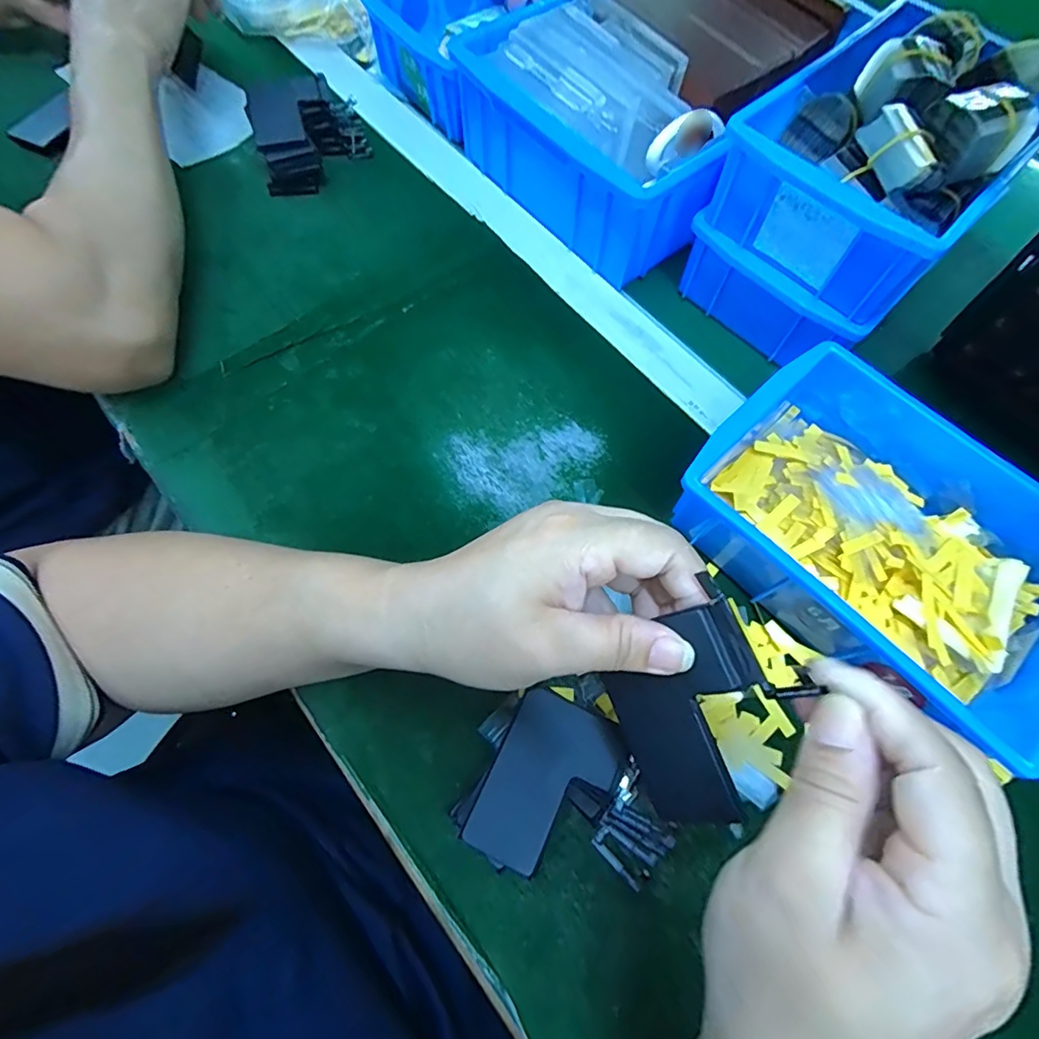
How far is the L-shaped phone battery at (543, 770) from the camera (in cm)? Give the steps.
Opposite edges: (586, 709), (503, 868)
Real span ≈ 8.4 cm
Span in pixels = √((586 − 503)² + (868 − 709)²) = 179 px
Focal length ≈ 530 px
Depth = focal length × real span ÷ span in pixels = 530 × 8.4 ÷ 179 = 24.9 cm
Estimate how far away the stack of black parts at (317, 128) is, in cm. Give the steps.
Opposite edges: (282, 77), (316, 193)
Real span ≈ 9.7 cm
Span in pixels = √((316 − 282)² + (193 − 77)²) = 121 px
Depth = focal length × real span ÷ span in pixels = 530 × 9.7 ÷ 121 = 42.5 cm
